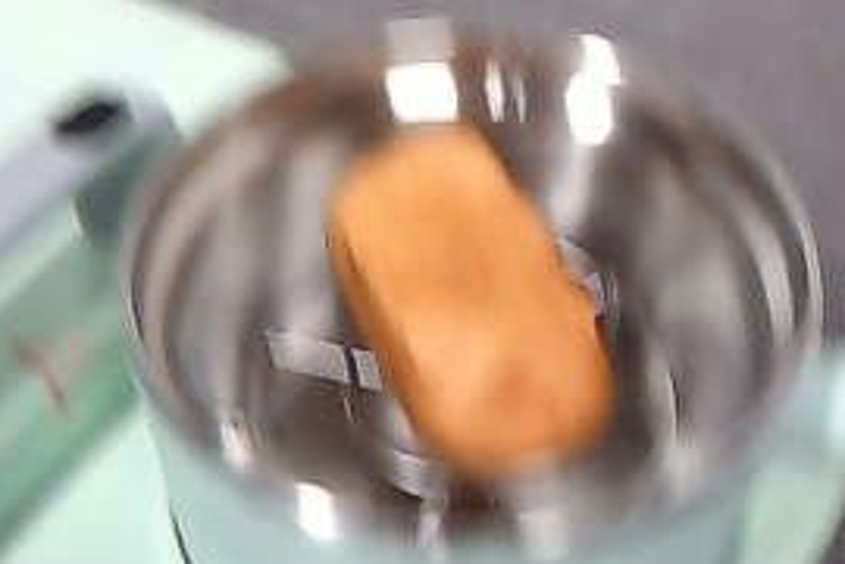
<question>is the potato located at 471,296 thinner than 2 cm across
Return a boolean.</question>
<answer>false</answer>
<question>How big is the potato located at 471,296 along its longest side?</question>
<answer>9.2 cm</answer>
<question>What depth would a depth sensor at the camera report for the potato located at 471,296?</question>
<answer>32.0 cm</answer>
